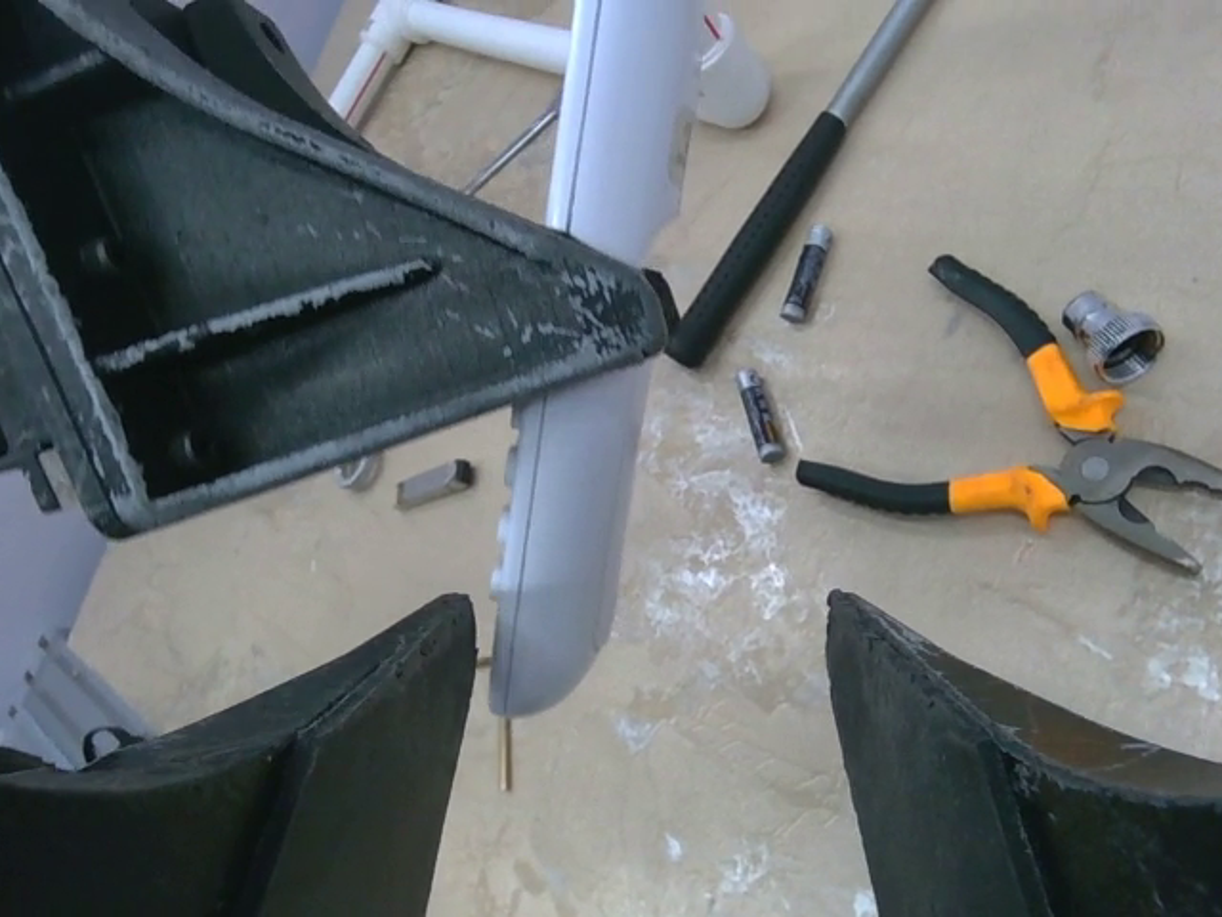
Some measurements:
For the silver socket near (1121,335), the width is 1.9 centimeters.
